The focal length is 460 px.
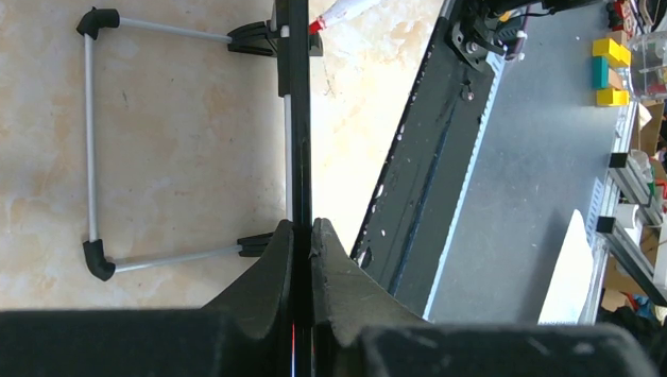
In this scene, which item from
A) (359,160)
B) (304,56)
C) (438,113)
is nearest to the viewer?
(304,56)

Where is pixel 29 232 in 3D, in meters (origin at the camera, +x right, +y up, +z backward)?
(-0.167, -0.024, -0.241)

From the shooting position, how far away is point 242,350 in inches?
1.60

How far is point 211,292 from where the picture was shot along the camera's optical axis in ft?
1.048

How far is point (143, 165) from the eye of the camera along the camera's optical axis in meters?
0.282

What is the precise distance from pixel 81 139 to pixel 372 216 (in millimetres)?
256

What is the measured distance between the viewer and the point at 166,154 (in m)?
0.291

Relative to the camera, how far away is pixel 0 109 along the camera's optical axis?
229 mm

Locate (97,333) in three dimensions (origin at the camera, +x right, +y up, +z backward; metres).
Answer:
(-0.017, -0.010, -0.032)

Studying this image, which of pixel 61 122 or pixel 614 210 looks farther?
pixel 614 210

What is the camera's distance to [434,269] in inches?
19.38

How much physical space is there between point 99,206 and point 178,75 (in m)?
0.097

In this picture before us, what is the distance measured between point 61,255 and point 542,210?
605 millimetres

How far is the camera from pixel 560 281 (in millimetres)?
699

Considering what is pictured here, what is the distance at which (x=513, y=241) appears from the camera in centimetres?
60.8

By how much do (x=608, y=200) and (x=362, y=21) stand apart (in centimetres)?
64.8

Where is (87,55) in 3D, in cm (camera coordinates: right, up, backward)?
(-14.3, 7.7, -25.5)

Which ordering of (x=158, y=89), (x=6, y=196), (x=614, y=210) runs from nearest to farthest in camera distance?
(x=6, y=196), (x=158, y=89), (x=614, y=210)

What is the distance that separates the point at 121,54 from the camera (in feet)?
0.883

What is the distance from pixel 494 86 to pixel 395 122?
188 millimetres

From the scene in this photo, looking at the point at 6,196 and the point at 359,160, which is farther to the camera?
the point at 359,160

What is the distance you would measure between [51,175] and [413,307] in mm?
349

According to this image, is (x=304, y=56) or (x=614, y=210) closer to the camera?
(x=304, y=56)
